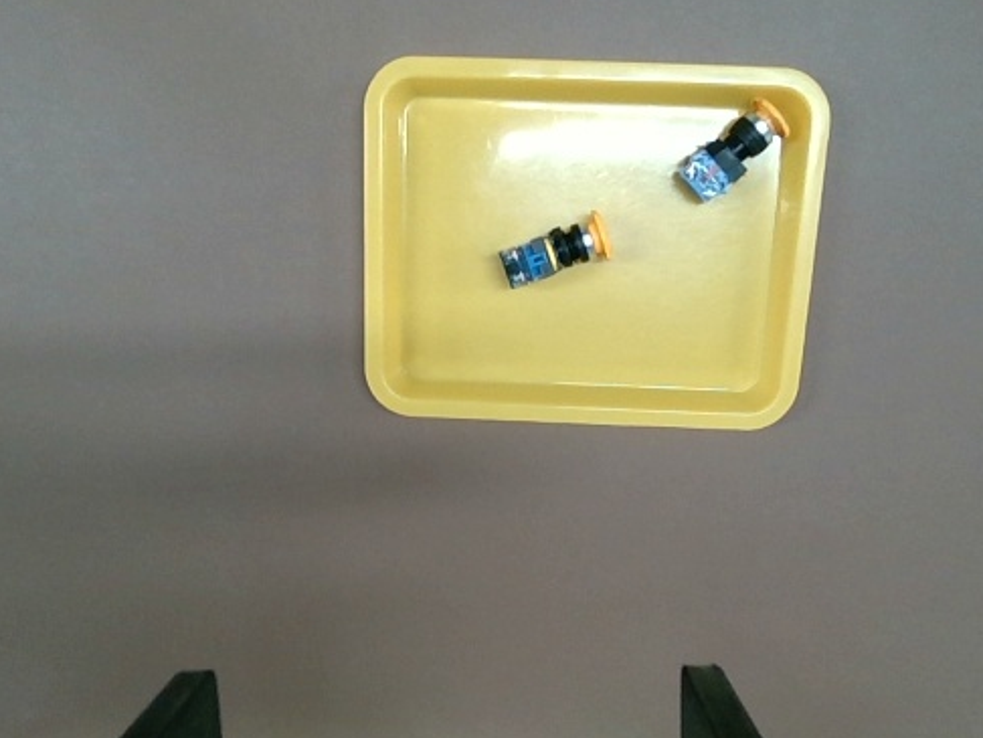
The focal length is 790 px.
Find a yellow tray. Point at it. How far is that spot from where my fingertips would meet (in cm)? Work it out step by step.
Where the fingertips would meet: at (450, 682), depth ≈ 16.4 cm
Yellow tray: at (490, 152), depth ≈ 59.2 cm
Ahead = object depth - fingertip depth = 59.2 - 16.4 = 42.8 cm
Right of the fingertips ≈ 0.2 cm
Down from the fingertips ≈ -24.5 cm
Straight-line distance = √(ahead² + right² + down²) = √(42.8² + 0.2² + (-24.5)²) = 49.3 cm
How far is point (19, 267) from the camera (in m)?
0.630
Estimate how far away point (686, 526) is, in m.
0.651
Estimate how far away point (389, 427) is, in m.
0.644
